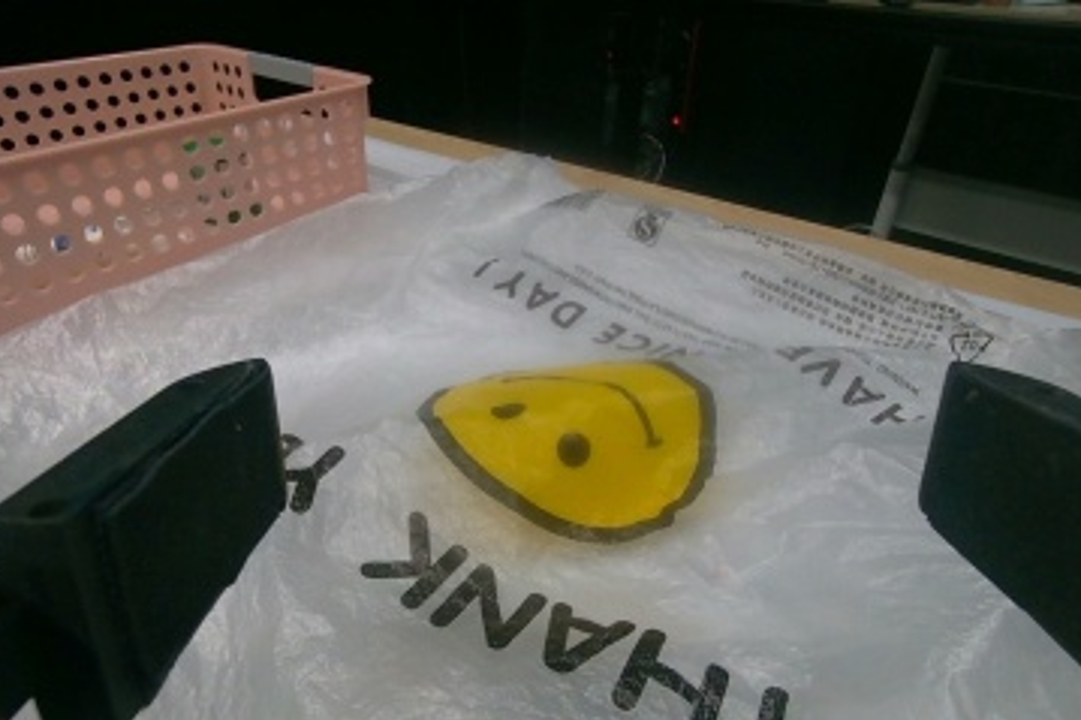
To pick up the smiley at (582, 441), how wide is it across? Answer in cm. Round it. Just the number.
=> 9
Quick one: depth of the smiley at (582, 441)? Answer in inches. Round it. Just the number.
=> 9
